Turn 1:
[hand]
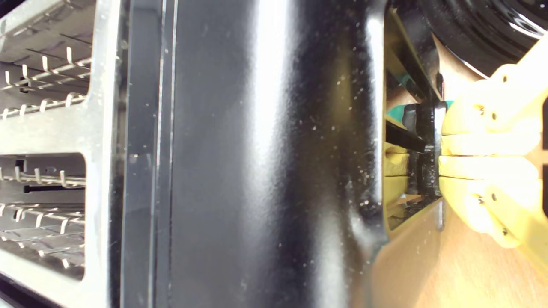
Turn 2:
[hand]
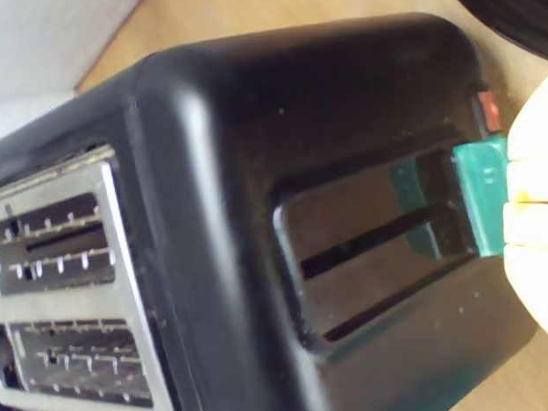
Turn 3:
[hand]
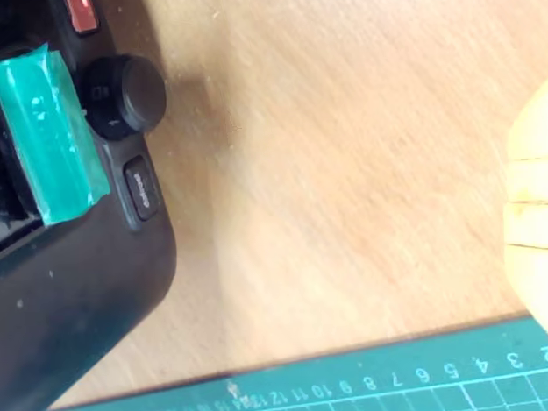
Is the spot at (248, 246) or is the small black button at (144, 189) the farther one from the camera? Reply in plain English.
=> Of the spot at (248, 246) and the small black button at (144, 189), the one farther from the camera is the spot at (248, 246).
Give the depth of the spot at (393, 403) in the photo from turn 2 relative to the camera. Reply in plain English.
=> The spot at (393, 403) in the photo from turn 2 appears at a camera distance of 35.9 cm.
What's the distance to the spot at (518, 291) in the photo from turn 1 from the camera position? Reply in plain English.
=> The scene depth at the spot at (518, 291) in the photo from turn 1 is 25.5 cm.
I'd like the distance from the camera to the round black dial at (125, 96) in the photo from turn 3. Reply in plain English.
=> The z-distance from the camera to the round black dial at (125, 96) in the photo from turn 3 is 26.9 cm.
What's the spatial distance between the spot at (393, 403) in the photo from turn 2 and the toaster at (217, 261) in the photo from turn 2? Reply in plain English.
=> In the real scene, the spot at (393, 403) in the photo from turn 2 and the toaster at (217, 261) in the photo from turn 2 are separated by 12.7 cm, point to point.
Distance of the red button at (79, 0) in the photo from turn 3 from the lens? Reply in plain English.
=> The camera sees the red button at (79, 0) in the photo from turn 3 at a depth of 27.3 cm.
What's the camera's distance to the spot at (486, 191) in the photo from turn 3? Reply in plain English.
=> The estimated depth of the spot at (486, 191) in the photo from turn 3 from the camera is 29.3 cm.
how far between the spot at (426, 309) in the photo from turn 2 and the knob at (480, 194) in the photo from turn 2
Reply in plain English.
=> Straight-line distance, the spot at (426, 309) in the photo from turn 2 to the knob at (480, 194) in the photo from turn 2: 7.1 cm.
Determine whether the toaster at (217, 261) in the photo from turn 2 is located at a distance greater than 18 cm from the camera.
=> yes
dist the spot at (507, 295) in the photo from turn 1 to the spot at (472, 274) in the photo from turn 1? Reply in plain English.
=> From the spot at (507, 295) in the photo from turn 1 to the spot at (472, 274) in the photo from turn 1 it is 3.0 cm.
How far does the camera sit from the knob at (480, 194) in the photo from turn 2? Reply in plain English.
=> From the look of it, the knob at (480, 194) in the photo from turn 2 is 39.8 cm from the camera.
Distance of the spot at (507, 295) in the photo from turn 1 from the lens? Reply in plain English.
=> In camera coordinates, the spot at (507, 295) in the photo from turn 1 has a depth of 25.9 cm.
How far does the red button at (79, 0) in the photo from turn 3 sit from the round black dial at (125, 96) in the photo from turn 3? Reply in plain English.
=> A string stretched from the round black dial at (125, 96) in the photo from turn 3 to the red button at (79, 0) in the photo from turn 3 would measure 4.8 cm.
